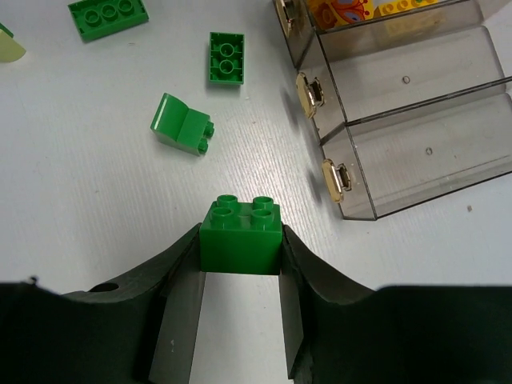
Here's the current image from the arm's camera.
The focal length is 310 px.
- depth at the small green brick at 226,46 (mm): 288
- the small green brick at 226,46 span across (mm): 32
